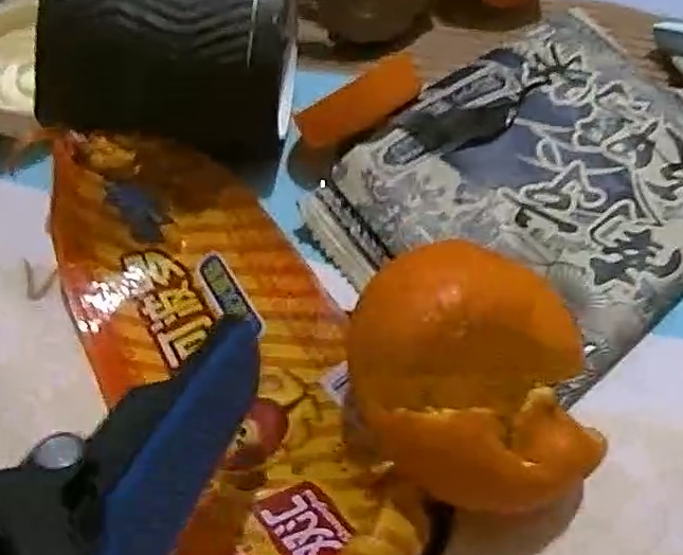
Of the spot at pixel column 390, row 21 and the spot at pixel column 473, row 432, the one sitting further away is the spot at pixel column 390, row 21.
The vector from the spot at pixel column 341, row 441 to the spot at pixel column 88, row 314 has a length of 0.077 m.
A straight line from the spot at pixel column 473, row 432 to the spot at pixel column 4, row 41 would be 0.223 m long.
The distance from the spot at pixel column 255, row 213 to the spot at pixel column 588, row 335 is 0.093 m.
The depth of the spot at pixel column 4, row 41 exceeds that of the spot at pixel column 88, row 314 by 0.051 m.
